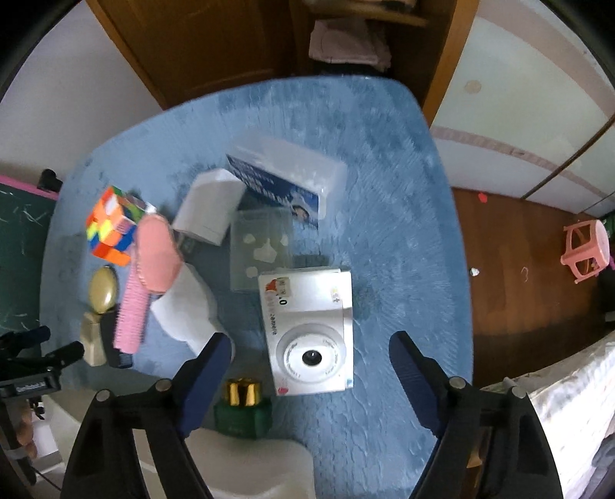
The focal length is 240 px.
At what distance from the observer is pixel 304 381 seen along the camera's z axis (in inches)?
5.69

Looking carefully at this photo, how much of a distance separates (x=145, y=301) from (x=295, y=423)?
0.164 meters

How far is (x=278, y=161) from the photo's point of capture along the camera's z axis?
0.140m

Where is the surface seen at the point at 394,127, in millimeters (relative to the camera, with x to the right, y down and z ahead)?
(85, -147, 199)

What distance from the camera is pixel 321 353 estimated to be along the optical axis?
142 mm

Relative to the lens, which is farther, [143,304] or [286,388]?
[143,304]

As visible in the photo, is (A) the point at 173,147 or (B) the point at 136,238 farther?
(A) the point at 173,147

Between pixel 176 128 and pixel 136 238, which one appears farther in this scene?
pixel 176 128

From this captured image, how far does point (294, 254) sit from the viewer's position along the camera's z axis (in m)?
0.183

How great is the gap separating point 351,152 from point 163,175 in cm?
20.4

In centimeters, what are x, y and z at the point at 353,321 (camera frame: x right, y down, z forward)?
(3.1, 3.7, 17.0)

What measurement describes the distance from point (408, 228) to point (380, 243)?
0.028 metres

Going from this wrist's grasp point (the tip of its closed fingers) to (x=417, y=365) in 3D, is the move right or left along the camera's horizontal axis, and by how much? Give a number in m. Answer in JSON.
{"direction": "right", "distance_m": 0.039}

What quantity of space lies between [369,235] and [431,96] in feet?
1.717

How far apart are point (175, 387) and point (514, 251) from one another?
4.039 feet

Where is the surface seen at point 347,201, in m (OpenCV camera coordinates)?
(0.030, -0.058, 0.188)

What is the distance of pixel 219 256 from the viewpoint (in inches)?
7.47

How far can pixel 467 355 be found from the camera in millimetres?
155

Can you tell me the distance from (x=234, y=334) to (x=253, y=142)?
0.475ft

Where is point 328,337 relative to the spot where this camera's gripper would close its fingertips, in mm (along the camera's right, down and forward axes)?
(9, 4, 12)

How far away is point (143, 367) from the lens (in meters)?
0.176

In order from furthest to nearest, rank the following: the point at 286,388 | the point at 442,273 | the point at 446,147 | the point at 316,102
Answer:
the point at 446,147, the point at 316,102, the point at 442,273, the point at 286,388

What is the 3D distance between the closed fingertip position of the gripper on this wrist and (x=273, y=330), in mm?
27

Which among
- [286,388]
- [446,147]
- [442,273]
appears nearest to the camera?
[286,388]

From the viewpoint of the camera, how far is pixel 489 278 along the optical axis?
2.574 ft

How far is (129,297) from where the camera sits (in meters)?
0.166

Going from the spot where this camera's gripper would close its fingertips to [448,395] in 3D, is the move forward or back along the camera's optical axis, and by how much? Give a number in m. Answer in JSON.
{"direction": "back", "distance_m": 0.066}
